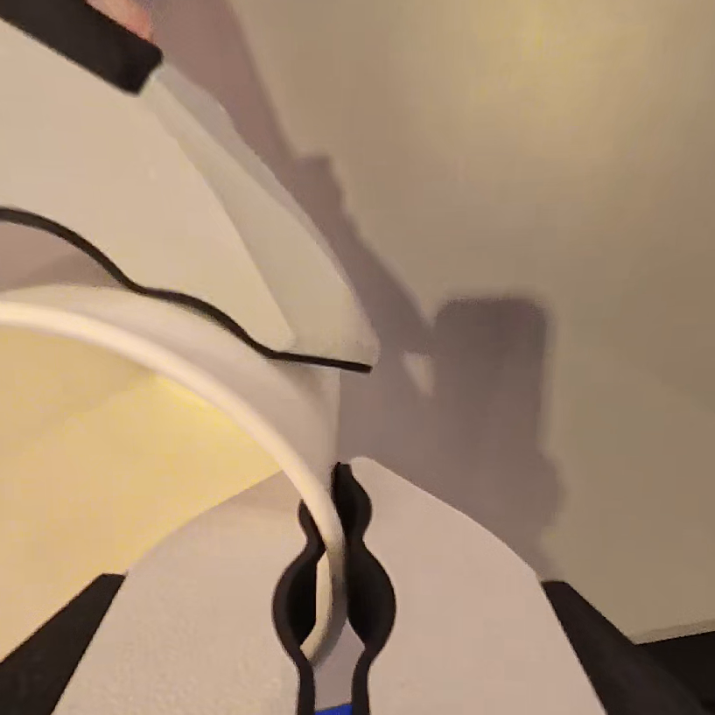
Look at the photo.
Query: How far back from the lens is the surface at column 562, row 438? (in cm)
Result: 32.2 centimetres
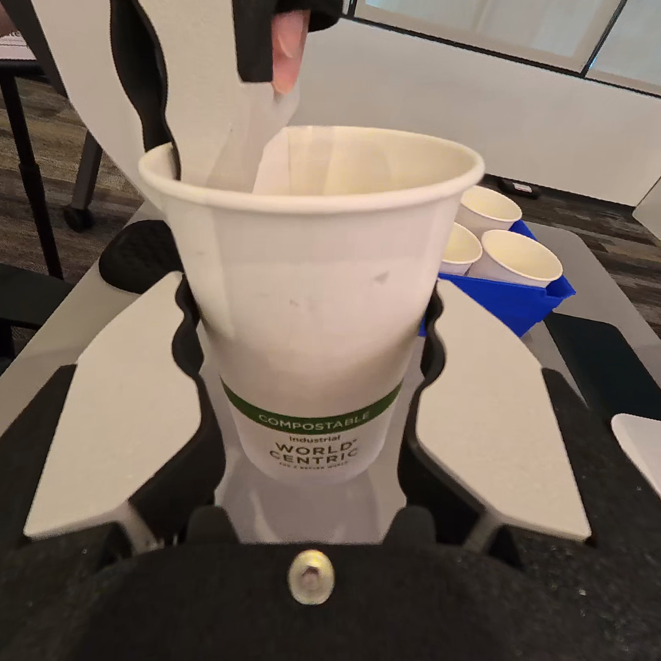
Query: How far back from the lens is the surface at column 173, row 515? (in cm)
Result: 6.8 centimetres
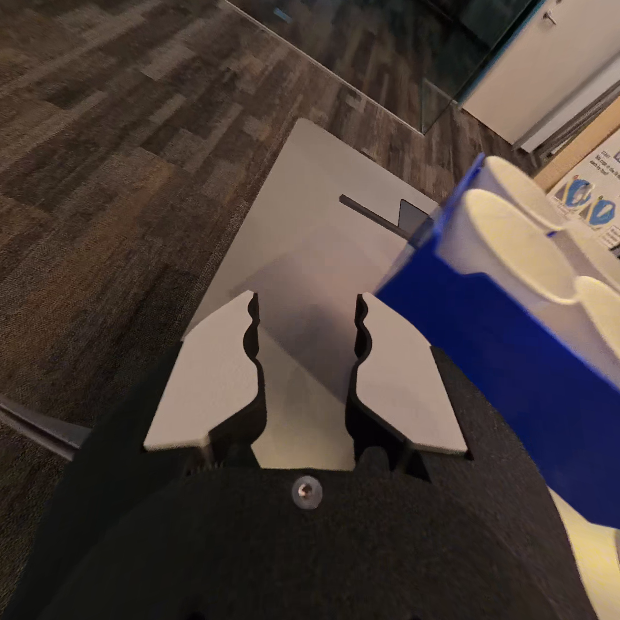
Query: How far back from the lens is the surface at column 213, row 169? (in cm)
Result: 131.6 centimetres
